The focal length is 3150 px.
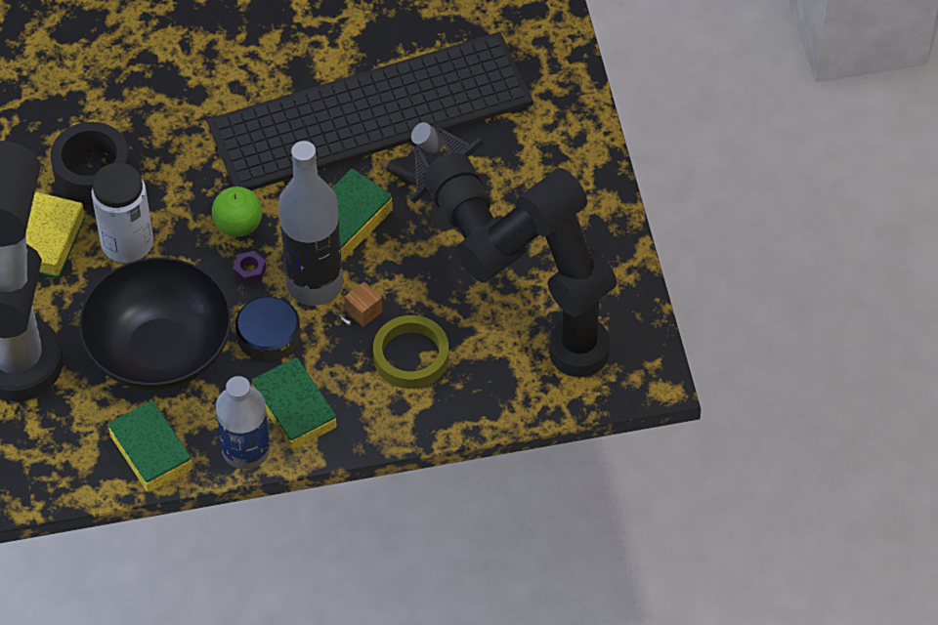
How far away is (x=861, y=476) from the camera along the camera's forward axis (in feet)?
15.803

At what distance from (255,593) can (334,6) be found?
89.5 cm

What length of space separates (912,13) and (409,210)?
3.926 ft

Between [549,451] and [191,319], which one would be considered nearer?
[191,319]

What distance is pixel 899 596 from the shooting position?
4704 millimetres

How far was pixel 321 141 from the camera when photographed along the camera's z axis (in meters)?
4.336

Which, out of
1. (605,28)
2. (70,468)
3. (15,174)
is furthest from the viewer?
(605,28)

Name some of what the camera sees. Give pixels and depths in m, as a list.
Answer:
- bowl [155,323]: 4.191 m
- bottle [310,231]: 4.063 m

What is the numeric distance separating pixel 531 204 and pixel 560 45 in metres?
0.578

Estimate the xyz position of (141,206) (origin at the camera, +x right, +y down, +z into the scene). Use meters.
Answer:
(-0.433, -0.140, 4.160)

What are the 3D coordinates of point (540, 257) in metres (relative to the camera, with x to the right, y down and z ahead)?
(0.097, -0.074, 4.250)

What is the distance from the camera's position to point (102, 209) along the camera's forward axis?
4147mm

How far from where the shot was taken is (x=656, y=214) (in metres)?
5.082

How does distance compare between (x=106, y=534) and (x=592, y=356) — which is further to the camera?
(x=106, y=534)

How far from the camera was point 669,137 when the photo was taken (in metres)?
5.165

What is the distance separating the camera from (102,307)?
4.171 meters

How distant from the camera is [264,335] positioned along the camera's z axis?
4143 millimetres

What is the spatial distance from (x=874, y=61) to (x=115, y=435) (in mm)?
1700
